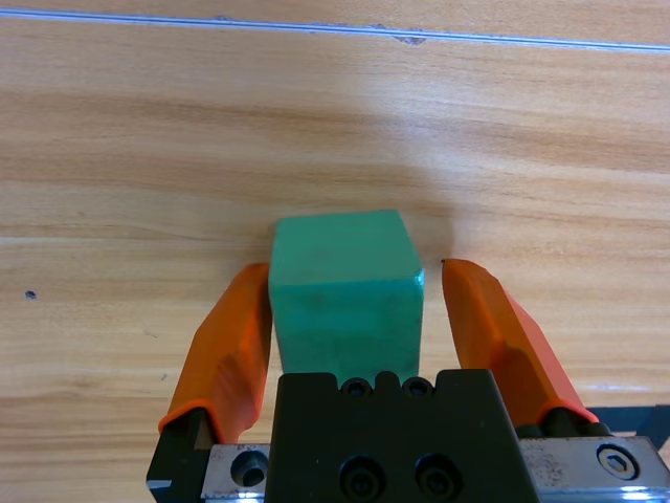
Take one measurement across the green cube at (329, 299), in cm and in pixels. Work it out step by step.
True size ≈ 3.8 cm
Edges: (271, 304), (423, 293)
Size in pixels = √((423 − 271)² + (304 − 293)²) = 152 px
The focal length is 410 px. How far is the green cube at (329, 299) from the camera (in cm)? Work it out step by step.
Distance from the camera = focal length × true size ÷ size in pixels = 410 × 3.8 ÷ 152 = 10.2 cm
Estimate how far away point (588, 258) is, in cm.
15.3
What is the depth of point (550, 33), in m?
0.11
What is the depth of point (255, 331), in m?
0.11
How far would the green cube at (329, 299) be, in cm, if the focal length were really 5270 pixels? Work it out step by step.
Distance from the camera = focal length × true size ÷ size in pixels = 5270 × 3.8 ÷ 152 = 131.8 cm
